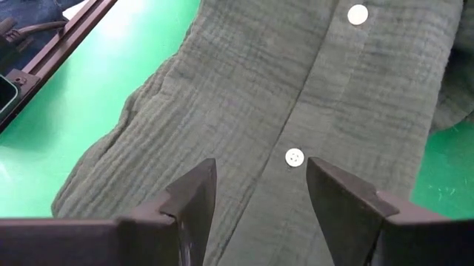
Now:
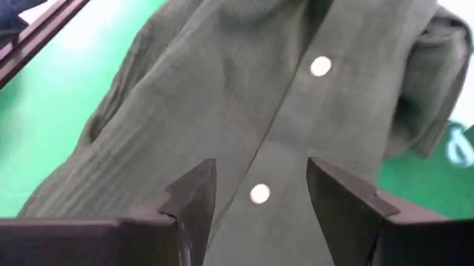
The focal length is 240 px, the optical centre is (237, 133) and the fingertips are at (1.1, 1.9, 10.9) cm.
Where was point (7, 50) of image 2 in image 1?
[54, 41]
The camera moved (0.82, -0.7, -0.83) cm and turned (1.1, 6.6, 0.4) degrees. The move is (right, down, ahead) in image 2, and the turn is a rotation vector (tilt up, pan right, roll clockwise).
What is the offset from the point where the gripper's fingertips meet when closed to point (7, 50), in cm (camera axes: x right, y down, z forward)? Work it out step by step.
In image 1: (54, 41)
Lens distortion: small, but the parallax is too slight for a reliable depth
Depth ≈ 20.2 cm
Right of the camera ≈ -19.6 cm
Down from the camera ≈ -7.1 cm
From the fingertips = (right, down, depth) - fingertips = (-19.6, -7.1, 20.2) - (1.1, 1.9, 10.9) = (-20.7, -9.0, 9.3) cm
Between the fingers? no
